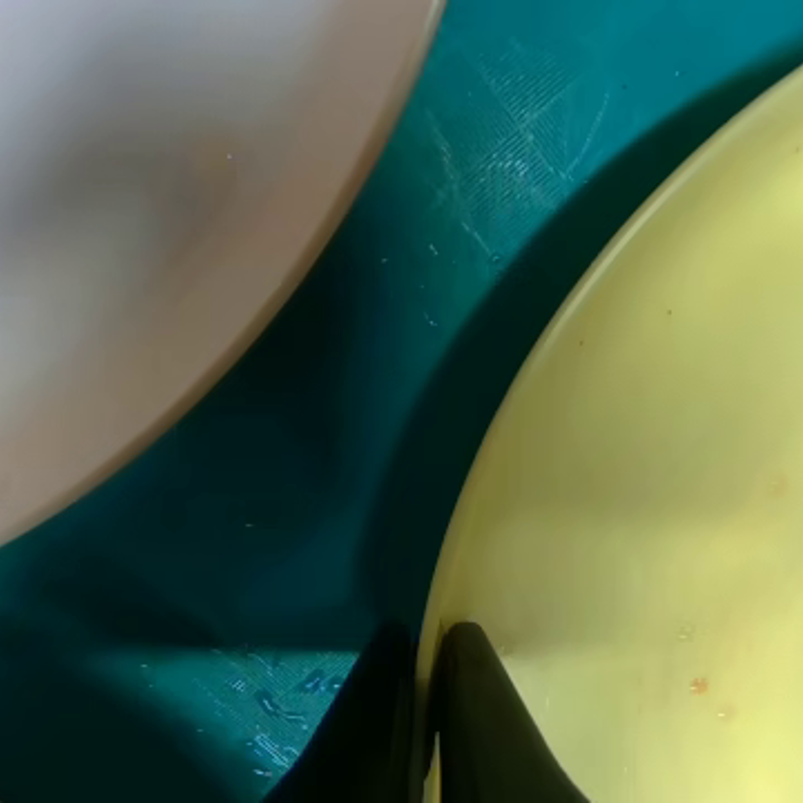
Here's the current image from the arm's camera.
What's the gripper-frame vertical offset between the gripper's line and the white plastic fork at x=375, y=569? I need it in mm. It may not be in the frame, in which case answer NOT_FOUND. NOT_FOUND
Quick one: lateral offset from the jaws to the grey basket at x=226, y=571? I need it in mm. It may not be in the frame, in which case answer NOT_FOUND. NOT_FOUND
Could you estimate how far the yellow-green plate at x=781, y=402 is from the fingertips of the gripper? I need it in mm. It may not be in the frame, in which case answer NOT_FOUND. 61 millimetres
